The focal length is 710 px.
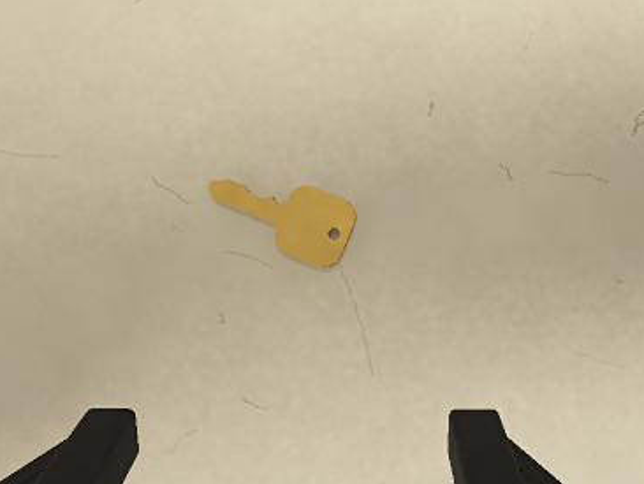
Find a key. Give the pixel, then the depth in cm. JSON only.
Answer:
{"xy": [298, 219], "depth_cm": 23.7}

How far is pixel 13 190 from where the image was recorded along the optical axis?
262 millimetres

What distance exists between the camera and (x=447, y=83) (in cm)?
23.2

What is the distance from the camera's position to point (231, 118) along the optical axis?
0.247 m

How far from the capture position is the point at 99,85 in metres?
0.258

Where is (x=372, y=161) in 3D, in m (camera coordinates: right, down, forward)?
(0.017, -0.027, 0.236)

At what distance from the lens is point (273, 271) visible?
0.240 meters

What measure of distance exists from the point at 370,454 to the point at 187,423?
6.3 centimetres

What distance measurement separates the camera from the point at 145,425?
24.6 centimetres

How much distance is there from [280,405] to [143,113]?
0.366 ft

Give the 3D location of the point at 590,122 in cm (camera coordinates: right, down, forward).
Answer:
(8.5, -3.8, 22.2)

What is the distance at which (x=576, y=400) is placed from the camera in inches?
8.56

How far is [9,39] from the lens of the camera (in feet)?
0.876
